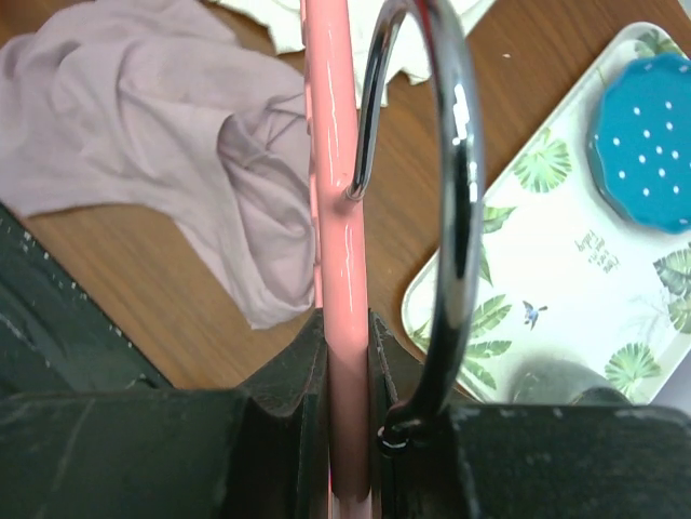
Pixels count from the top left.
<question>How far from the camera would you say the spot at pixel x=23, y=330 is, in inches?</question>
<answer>14.6 inches</answer>
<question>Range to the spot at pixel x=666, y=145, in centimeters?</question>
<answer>47.5 centimeters</answer>
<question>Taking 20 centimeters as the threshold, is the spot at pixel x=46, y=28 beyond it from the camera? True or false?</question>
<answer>True</answer>
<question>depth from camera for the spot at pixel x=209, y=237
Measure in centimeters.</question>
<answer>39.1 centimeters</answer>
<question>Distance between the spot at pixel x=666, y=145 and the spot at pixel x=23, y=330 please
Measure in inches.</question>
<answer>26.9 inches</answer>
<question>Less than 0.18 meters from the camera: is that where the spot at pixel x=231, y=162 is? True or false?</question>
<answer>False</answer>
